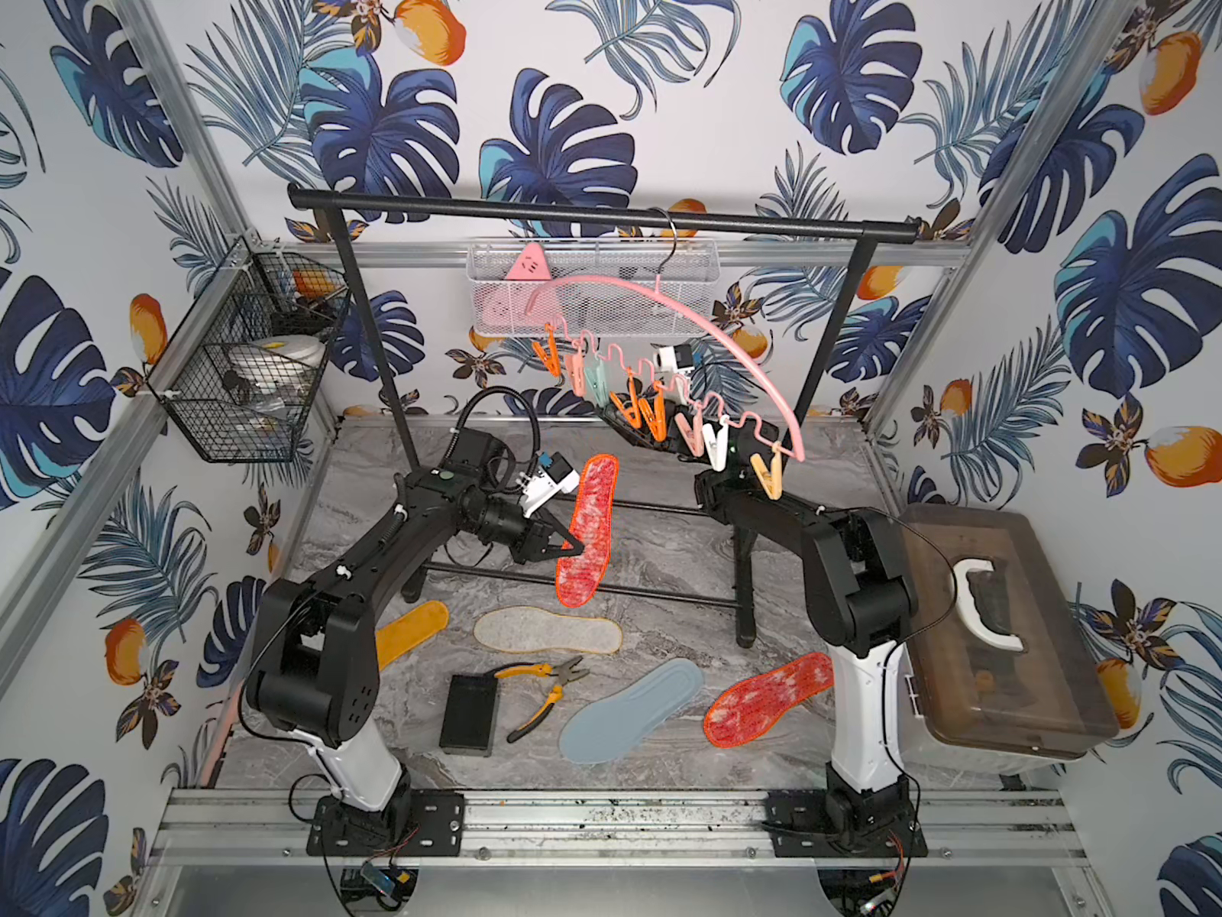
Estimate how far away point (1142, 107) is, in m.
0.684
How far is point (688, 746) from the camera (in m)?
0.827
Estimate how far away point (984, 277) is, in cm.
95.6
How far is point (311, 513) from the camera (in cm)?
112.1
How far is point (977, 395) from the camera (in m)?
0.960
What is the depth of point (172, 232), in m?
0.792
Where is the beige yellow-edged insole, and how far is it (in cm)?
(510, 630), 93.0 cm
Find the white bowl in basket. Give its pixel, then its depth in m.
(282, 364), 0.813 m
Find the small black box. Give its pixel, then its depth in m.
(467, 727), 0.808 m
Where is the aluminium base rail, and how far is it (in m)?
(197, 825), 0.776 m
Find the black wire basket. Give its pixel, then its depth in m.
(235, 374), 0.857 m
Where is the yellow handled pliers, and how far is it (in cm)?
(567, 671), 88.4 cm
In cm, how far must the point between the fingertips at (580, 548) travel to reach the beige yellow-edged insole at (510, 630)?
22.0
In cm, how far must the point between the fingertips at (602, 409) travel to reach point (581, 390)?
4.6
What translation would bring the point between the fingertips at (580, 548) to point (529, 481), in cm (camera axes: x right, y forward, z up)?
-6.8, -5.9, 9.5
